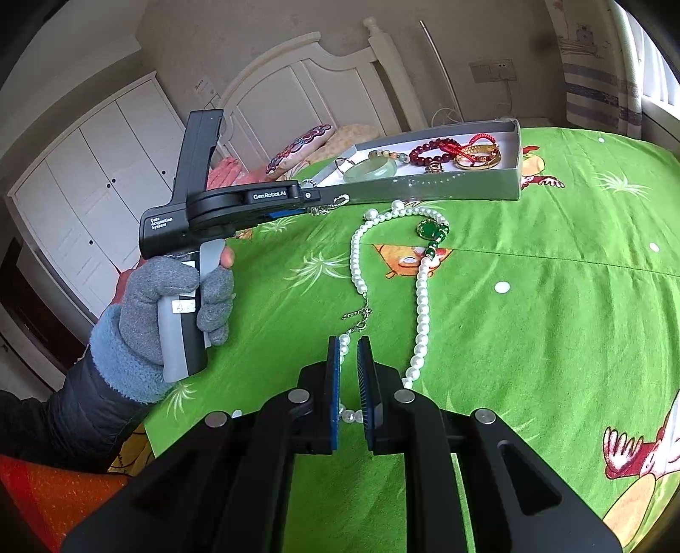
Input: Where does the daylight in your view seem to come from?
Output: The window on the right
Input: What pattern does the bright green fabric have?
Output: It has cartoon creatures, pale spiky tufts and white dots printed on it.
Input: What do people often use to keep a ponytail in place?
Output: A hair tie
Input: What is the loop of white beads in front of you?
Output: A pearl-style necklace
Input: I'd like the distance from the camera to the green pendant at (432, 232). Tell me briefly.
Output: Around 208mm.
